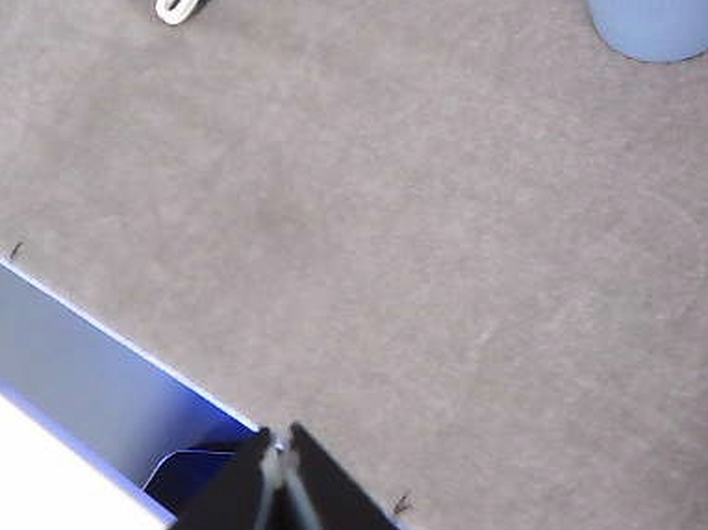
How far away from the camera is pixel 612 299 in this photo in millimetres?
321

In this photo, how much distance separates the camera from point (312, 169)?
0.36 m

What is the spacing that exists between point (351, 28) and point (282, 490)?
30.0 cm

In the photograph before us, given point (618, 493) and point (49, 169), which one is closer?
point (618, 493)

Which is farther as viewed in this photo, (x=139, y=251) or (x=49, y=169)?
(x=49, y=169)

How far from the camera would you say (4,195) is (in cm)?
39.7

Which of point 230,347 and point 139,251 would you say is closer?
point 230,347

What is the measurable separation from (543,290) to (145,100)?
0.670ft

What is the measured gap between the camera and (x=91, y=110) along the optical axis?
0.40 m

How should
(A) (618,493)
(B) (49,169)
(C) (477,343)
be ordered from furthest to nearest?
(B) (49,169) > (C) (477,343) > (A) (618,493)

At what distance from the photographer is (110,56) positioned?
0.41 metres

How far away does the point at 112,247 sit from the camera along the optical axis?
0.38 m

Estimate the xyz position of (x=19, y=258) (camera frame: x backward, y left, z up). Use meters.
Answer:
(-0.384, 0.158, 0.003)

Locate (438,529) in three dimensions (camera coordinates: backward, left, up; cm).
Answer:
(-31.0, -3.1, -9.8)

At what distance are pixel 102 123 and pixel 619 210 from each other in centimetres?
23.6

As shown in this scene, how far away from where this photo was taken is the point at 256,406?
1.113 ft

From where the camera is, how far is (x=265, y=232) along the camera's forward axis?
361 mm

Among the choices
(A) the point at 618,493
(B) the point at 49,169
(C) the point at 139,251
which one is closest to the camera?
(A) the point at 618,493

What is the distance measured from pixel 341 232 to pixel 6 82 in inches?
7.86

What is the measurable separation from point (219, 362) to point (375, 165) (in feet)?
0.35

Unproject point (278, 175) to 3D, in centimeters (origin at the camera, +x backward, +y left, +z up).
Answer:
(-36.7, 3.3, 4.0)

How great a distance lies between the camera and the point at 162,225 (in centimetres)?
37.3

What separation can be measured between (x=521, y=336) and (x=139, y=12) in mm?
244
